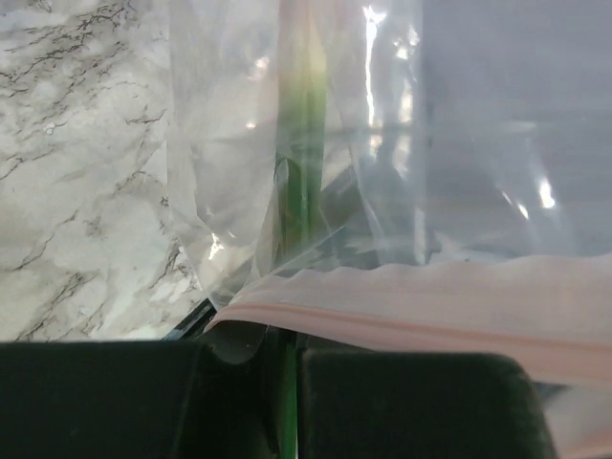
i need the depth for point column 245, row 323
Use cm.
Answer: Roughly 9.0 centimeters.
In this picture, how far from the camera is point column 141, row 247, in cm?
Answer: I'd say 31.2 centimeters.
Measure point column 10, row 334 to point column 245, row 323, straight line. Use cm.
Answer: 25.5 centimeters or so.
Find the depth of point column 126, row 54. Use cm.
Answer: It's about 25.2 centimeters away.
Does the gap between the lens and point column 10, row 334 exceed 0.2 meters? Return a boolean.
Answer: true
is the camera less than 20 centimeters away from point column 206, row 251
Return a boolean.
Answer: false
